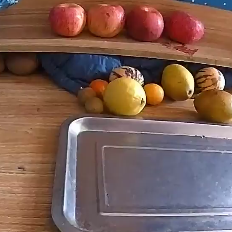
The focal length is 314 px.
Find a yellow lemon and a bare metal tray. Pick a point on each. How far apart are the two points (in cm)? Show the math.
Yellow lemon: pixel (124, 96), depth: about 41.0 cm
Bare metal tray: pixel (69, 165), depth: about 34.6 cm
Difference in the image plane: about 11.5 cm
Depth difference = 41.0 - 34.6 = 6.4 cm
Straight-line distance = sqrt(difference in the image plane^2 + depth difference^2) = sqrt(11.5^2 + 6.4^2) = 13.2 cm
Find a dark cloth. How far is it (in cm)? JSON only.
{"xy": [82, 68], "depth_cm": 48.3}
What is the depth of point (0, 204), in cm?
30.5
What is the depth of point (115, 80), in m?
0.422
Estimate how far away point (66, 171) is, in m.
0.329
